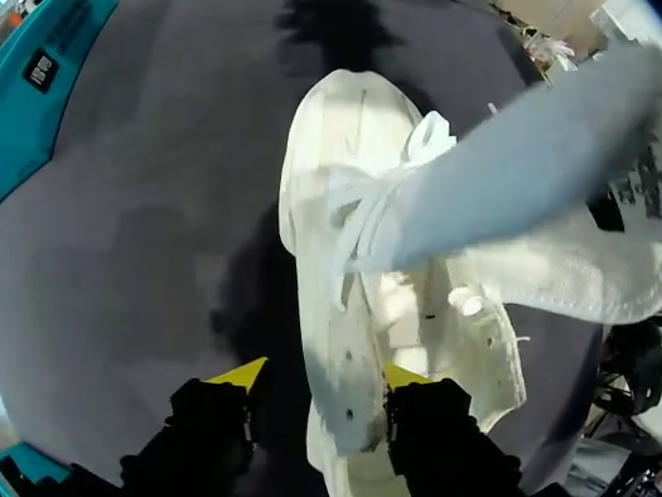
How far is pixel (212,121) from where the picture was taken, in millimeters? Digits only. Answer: 180
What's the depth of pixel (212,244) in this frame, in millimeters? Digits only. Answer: 172
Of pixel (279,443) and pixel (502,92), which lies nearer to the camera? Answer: pixel (279,443)
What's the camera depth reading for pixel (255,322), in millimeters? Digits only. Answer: 169
